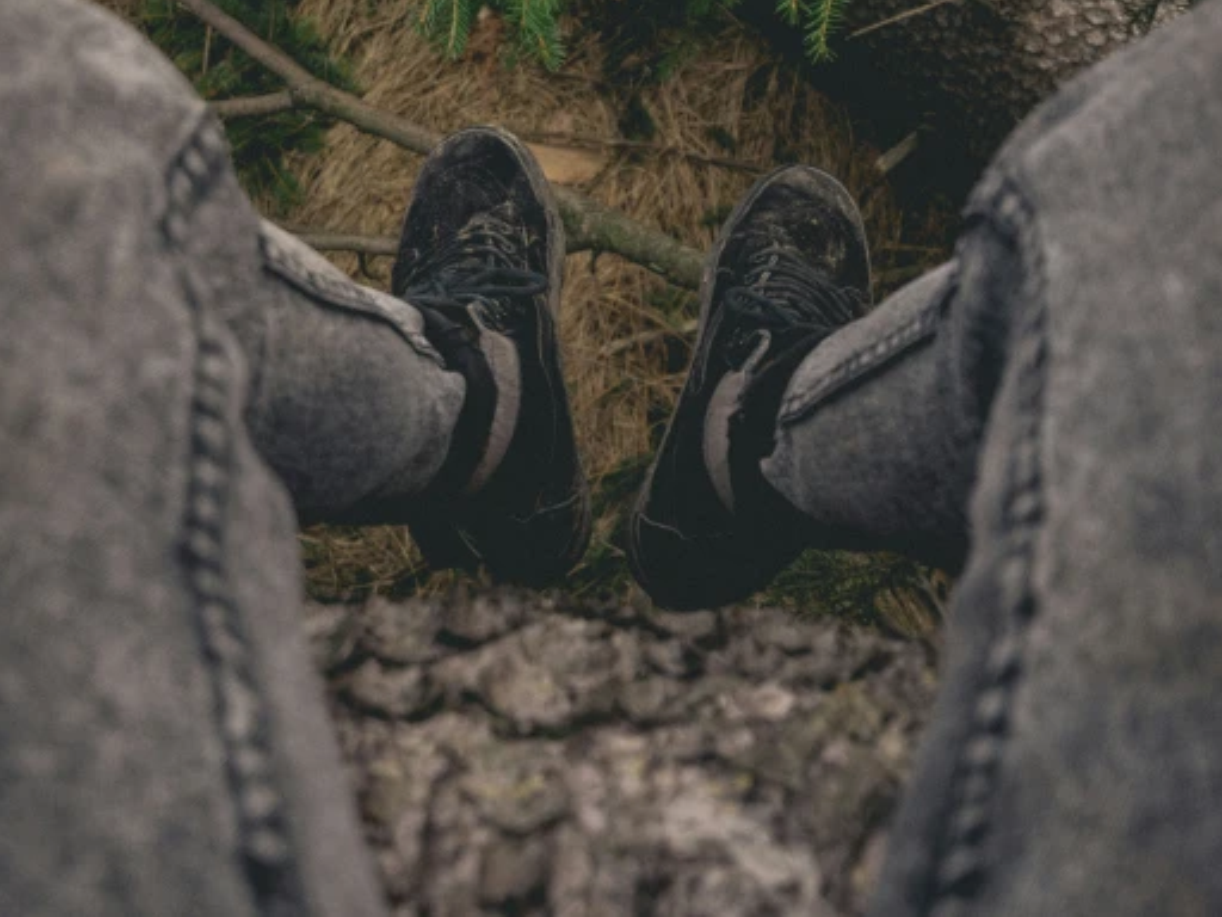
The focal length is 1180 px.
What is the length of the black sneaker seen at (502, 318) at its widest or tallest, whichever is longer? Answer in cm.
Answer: 25.4
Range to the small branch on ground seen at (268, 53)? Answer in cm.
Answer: 84.4
